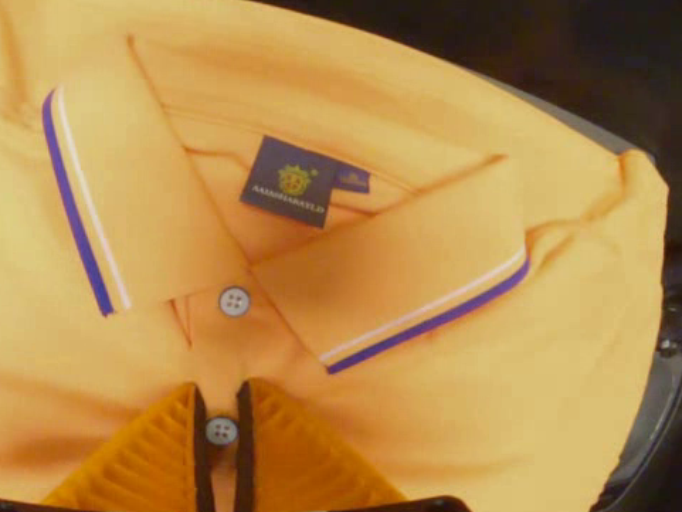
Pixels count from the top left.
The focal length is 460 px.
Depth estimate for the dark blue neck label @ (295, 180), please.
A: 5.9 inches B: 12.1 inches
A: 5.9 inches

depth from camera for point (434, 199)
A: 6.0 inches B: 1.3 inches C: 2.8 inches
A: 6.0 inches

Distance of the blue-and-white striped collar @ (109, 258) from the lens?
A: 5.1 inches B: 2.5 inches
A: 5.1 inches

